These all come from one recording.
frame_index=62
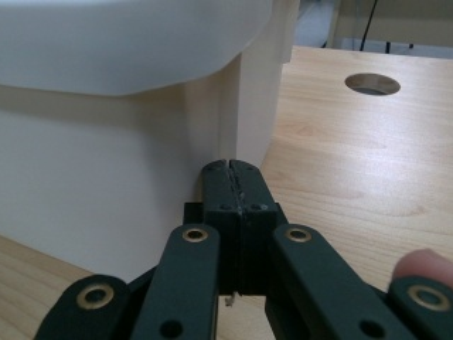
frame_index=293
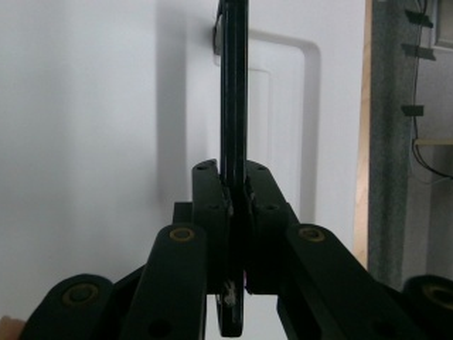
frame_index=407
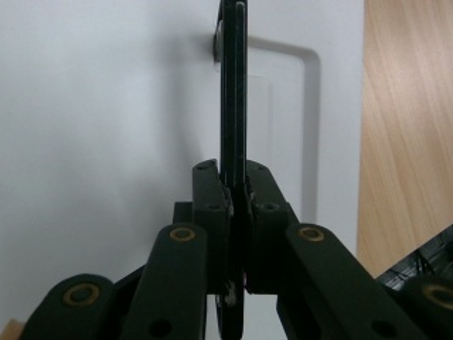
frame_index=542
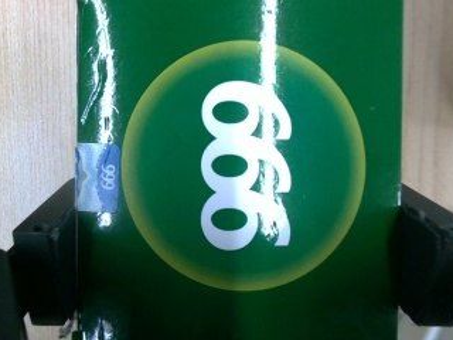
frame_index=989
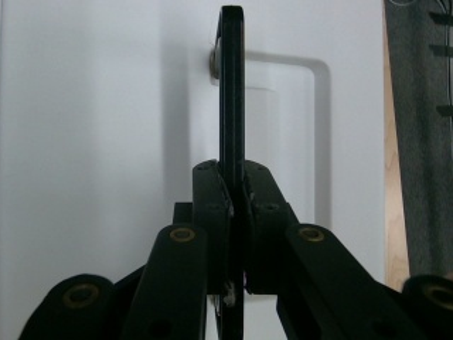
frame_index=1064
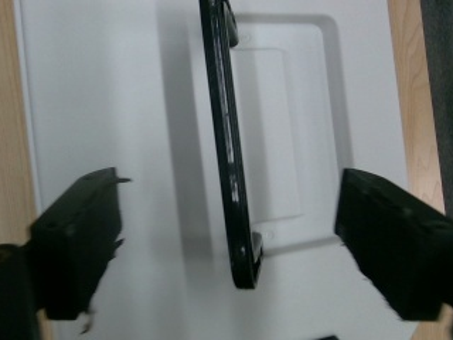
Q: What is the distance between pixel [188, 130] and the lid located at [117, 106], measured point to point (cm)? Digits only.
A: 2.9
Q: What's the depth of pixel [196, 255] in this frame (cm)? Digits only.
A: 11.3
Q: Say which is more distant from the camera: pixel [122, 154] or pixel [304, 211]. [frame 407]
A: pixel [304, 211]
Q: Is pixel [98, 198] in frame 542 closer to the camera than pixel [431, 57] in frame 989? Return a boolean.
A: True
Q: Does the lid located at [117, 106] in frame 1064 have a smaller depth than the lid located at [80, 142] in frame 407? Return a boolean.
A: True
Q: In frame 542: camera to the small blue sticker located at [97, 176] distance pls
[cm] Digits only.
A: 7.1
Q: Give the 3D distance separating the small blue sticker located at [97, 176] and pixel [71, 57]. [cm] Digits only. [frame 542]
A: 9.8
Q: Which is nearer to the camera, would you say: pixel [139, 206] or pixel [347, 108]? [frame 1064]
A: pixel [139, 206]
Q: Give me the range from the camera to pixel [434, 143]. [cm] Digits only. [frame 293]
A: 135.3
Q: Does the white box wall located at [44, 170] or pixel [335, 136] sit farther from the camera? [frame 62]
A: pixel [335, 136]
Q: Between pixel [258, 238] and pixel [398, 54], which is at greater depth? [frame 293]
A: pixel [398, 54]
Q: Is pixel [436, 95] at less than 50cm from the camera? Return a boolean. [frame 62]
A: True
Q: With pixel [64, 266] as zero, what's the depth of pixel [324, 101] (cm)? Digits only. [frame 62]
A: 12.8
